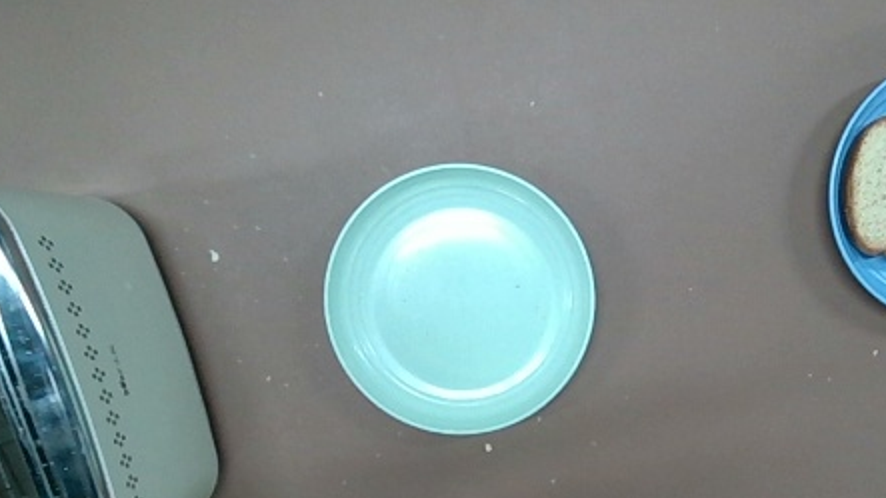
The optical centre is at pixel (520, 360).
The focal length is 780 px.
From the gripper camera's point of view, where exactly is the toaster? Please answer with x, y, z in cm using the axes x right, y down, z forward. (-26.2, -2.0, 40.8)
